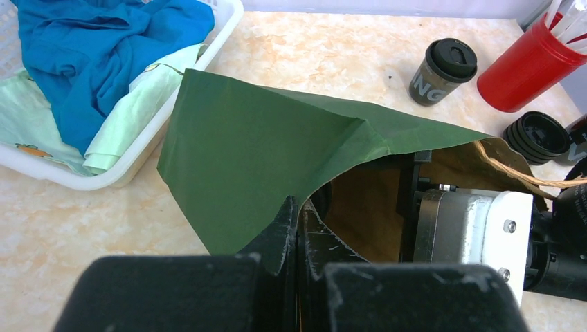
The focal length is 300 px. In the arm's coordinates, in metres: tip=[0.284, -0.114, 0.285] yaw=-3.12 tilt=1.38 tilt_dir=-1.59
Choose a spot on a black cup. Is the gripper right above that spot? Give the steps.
Black cup: at (447, 69)
Going straight down, the gripper lands at: (298, 204)
Gap right in the picture: about 0.272 m
Gap up in the picture: about 0.310 m
Picture right, in the arm's axes = (cos(yaw), sin(yaw)) = (cos(-3.12), sin(-3.12)) = (-1.000, -0.022)
Picture up, in the arm's axes = (-sin(yaw), cos(yaw)) = (0.022, -1.000)
Move = gap right * picture right + gap up * picture up = 0.272 * (-1.000, -0.022) + 0.310 * (0.022, -1.000) = (-0.265, -0.316) m
Goal = tip + move = (0.284, -0.114) + (-0.265, -0.316) = (0.019, -0.430) m
Length of the move = sqrt((-0.265)^2 + (-0.316)^2) = 0.412 m
Lined up (within 0.02 m)? 0.412 >= 0.02, so no
